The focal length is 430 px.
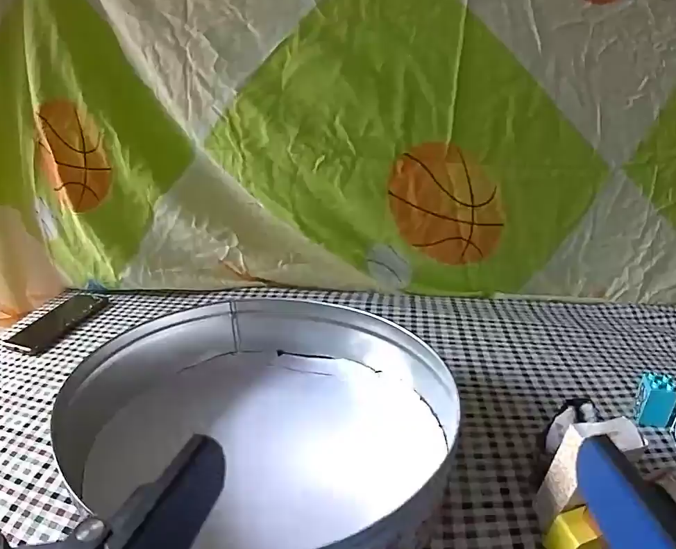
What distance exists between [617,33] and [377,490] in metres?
0.617

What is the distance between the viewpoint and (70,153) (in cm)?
49.4

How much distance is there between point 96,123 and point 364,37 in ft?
1.206

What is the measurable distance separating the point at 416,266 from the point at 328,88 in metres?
0.260

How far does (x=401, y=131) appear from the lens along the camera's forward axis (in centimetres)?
48.8

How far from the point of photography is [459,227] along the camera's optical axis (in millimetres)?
530

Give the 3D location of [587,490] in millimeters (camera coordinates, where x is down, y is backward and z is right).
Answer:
(56, -86, 64)

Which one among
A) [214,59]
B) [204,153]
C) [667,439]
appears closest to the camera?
[667,439]

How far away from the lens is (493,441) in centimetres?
29.2

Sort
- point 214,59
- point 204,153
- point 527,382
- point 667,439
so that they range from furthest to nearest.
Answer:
point 204,153 > point 214,59 > point 527,382 > point 667,439

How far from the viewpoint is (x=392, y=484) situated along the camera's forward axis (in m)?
0.246

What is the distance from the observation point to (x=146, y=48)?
45.9 cm

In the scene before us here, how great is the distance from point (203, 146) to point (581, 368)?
526 millimetres

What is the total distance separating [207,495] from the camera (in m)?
0.094

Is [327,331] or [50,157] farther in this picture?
[50,157]

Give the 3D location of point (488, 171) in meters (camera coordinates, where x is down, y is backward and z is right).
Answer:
(-0.133, -0.500, 0.186)

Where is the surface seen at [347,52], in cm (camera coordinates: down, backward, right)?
(-26.5, -45.7, 0.3)

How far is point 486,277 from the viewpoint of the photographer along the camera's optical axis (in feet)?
1.835

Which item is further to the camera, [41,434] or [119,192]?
[119,192]

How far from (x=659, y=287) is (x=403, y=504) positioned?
0.611 metres

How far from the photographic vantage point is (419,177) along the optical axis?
0.508 metres

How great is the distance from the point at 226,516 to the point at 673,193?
0.685 m

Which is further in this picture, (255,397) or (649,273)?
(649,273)
